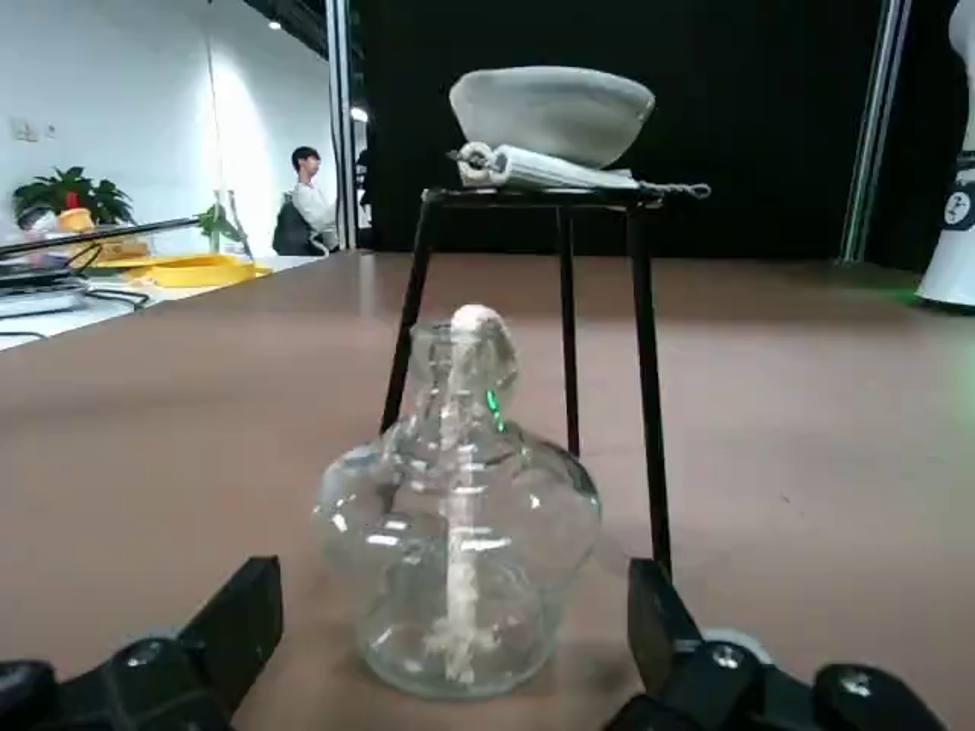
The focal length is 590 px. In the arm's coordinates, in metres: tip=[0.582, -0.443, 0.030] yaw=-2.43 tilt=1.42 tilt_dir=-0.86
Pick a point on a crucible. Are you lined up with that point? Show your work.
Crucible: pixel (552, 110)
Where the gripper would land if it went straight down: (458, 565)
Gap right in the picture ≈ 0.026 m
Gap up in the picture ≈ 0.047 m
Picture right, in the arm's axes = (cos(yaw), sin(yaw)) = (cos(-2.43), sin(-2.43)) = (-0.757, -0.653)
Picture up, in the arm's axes = (-sin(yaw), cos(yaw)) = (0.653, -0.757)
Move = gap right · picture right + gap up · picture up = 0.026 · (-0.757, -0.653) + 0.047 · (0.653, -0.757) = (0.011, -0.053) m
New position = tip + move = (0.582, -0.443) + (0.011, -0.053) = (0.593, -0.496) m
Distance to move = √(0.011² + (-0.053)²) = 0.054 m
Lined up (within 0.02 m)? 0.054 ≥ 0.02, so no
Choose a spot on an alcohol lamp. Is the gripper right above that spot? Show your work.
Alcohol lamp: pixel (459, 571)
Where the gripper would land if it went straight down: (458, 565)
Gap right in the picture ≈ 0.002 m
Gap up in the picture ≈ -0.016 m
Picture right, in the arm's axes = (cos(yaw), sin(yaw)) = (cos(-2.43), sin(-2.43)) = (-0.757, -0.653)
Picture up, in the arm's axes = (-sin(yaw), cos(yaw)) = (0.653, -0.757)
Move = gap right · picture right + gap up · picture up = 0.002 · (-0.757, -0.653) + (-0.016) · (0.653, -0.757) = (-0.012, 0.011) m
New position = tip + move = (0.582, -0.443) + (-0.012, 0.011) = (0.570, -0.432) m
Distance to move = √((-0.012)² + 0.011²) = 0.016 m
Lined up (within 0.02 m)? 0.016 < 0.02, so yes
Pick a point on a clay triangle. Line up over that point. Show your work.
Clay triangle: pixel (526, 165)
Where the gripper would land if it went straight down: (458, 565)
Gap right in the picture ≈ 0.018 m
Gap up in the picture ≈ 0.041 m
Picture right, in the arm's axes = (cos(yaw), sin(yaw)) = (cos(-2.43), sin(-2.43)) = (-0.757, -0.653)
Picture up, in the arm's axes = (-sin(yaw), cos(yaw)) = (0.653, -0.757)
Move = gap right · picture right + gap up · picture up = 0.018 · (-0.757, -0.653) + 0.041 · (0.653, -0.757) = (0.013, -0.043) m
New position = tip + move = (0.582, -0.443) + (0.013, -0.043) = (0.595, -0.486) m
Distance to move = √(0.013² + (-0.043)²) = 0.045 m
Lined up before moving (within 0.02 m)? 0.045 ≥ 0.02, so no
